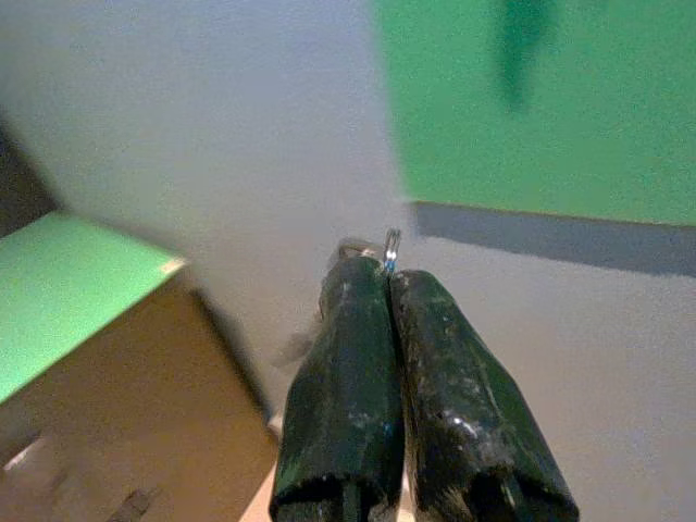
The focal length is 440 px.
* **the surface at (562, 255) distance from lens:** 0.319 metres
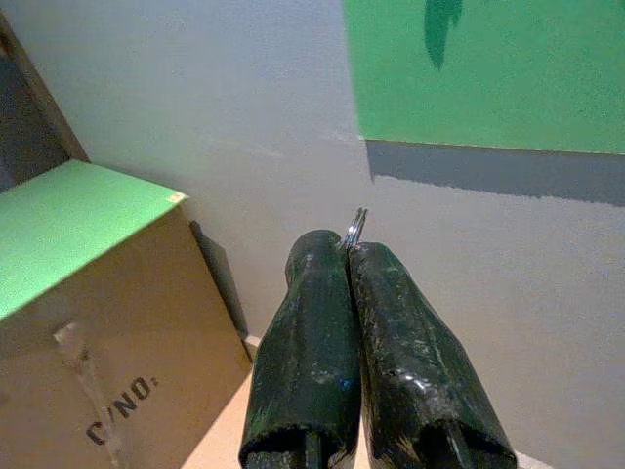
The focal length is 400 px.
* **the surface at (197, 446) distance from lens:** 0.816 metres
